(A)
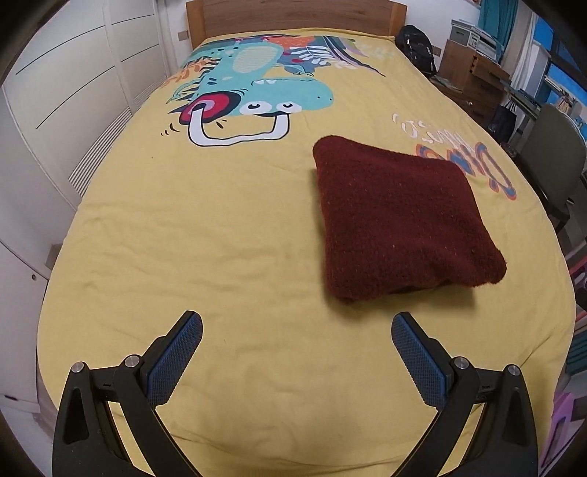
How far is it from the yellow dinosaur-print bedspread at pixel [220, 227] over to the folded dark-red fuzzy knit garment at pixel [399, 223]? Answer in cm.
around 24.5 centimeters

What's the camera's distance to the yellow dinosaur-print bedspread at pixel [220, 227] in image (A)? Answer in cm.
around 32.0 centimeters

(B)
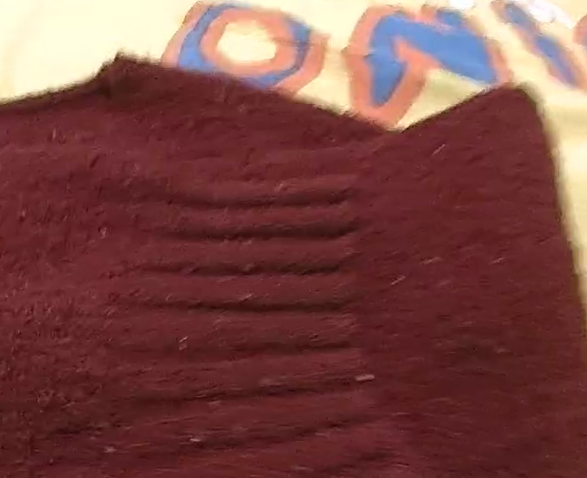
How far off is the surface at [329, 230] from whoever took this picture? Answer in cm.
around 16.3 centimeters

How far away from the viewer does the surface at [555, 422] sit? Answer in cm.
around 12.5 centimeters

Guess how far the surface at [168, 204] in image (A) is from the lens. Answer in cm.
around 34.5 centimeters

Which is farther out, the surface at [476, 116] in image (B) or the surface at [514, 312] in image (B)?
the surface at [476, 116] in image (B)

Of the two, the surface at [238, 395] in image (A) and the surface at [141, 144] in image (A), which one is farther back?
the surface at [141, 144] in image (A)

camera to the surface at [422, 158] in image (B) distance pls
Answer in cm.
around 17.7 centimeters

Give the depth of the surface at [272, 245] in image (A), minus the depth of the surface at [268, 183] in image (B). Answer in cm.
12.7 centimeters

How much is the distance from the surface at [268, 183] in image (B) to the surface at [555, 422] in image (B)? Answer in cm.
around 11.1 centimeters

